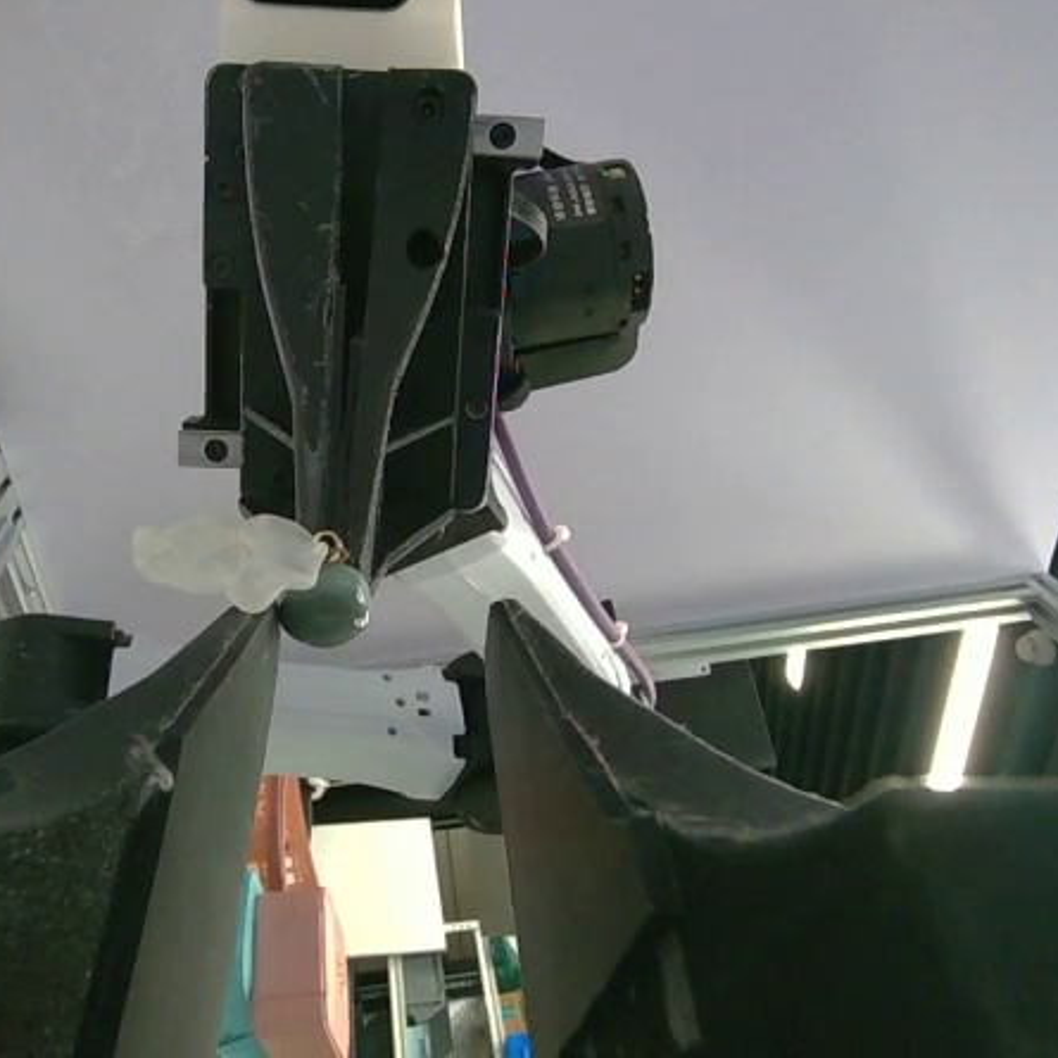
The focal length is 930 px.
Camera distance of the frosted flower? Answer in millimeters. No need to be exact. ~139mm.
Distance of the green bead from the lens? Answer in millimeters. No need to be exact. ~146mm.
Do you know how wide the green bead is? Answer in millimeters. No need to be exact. ~14mm.
